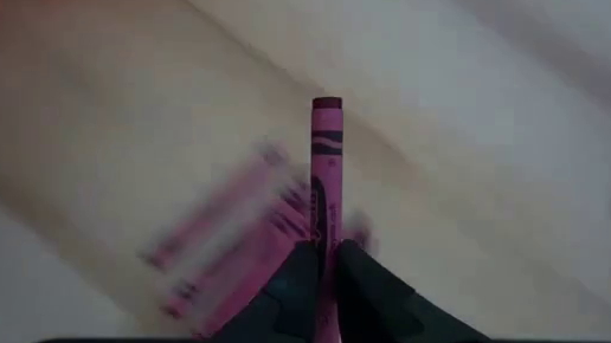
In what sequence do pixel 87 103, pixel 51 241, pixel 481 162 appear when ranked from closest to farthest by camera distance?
1. pixel 51 241
2. pixel 87 103
3. pixel 481 162

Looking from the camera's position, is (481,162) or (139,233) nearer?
(139,233)

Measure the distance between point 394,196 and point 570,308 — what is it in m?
0.10

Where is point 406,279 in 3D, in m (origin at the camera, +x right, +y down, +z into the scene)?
(0.047, 0.050, 0.177)

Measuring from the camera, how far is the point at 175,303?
157 mm

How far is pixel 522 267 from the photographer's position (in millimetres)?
189

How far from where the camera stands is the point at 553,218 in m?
0.20

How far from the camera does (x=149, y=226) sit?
0.17m

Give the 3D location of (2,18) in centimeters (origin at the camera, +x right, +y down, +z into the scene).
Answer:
(-15.2, -7.7, 18.8)

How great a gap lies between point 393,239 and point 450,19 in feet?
0.46

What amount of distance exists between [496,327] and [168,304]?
14.8 cm

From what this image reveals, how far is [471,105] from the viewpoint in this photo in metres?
0.22

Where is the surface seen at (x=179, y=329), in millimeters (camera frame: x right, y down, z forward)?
(-53, 66, 154)

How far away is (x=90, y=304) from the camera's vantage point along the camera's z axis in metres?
0.15

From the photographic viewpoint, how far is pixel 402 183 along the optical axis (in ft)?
0.64

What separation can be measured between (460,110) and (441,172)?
1.56 inches

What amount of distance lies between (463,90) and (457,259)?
0.312 feet

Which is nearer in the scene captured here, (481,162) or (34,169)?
(34,169)

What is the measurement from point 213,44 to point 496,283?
0.608 ft

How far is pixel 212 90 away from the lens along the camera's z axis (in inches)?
7.63

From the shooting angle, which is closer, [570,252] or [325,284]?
[325,284]

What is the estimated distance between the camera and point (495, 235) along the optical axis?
19.2 cm

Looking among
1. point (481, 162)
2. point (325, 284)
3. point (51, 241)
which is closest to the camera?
point (325, 284)
